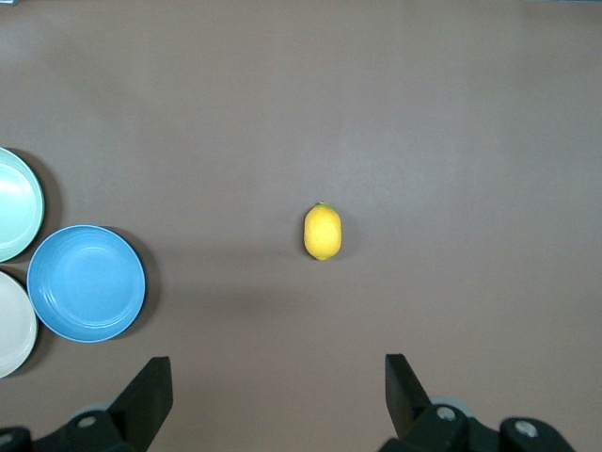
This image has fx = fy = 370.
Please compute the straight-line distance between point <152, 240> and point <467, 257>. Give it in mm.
approximately 537 millimetres
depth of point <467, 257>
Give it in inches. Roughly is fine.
approximately 24 inches
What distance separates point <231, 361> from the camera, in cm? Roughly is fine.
approximately 64 centimetres
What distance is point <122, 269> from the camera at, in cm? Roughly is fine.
approximately 62 centimetres
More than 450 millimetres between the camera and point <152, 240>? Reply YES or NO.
YES
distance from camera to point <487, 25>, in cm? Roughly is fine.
approximately 59 centimetres
